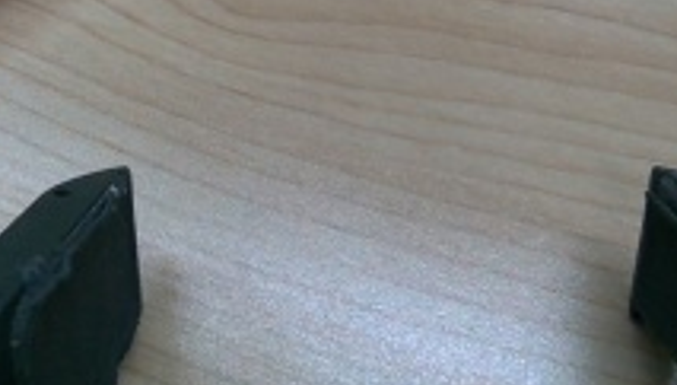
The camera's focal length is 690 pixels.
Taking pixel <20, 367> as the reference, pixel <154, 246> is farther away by 5 centimeters.
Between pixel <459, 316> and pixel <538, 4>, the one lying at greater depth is pixel <538, 4>.
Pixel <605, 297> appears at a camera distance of 11 centimeters.
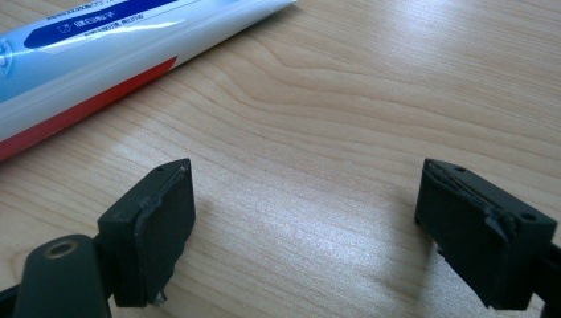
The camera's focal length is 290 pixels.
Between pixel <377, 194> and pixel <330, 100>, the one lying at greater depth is pixel <330, 100>.
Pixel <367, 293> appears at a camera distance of 9 centimeters.
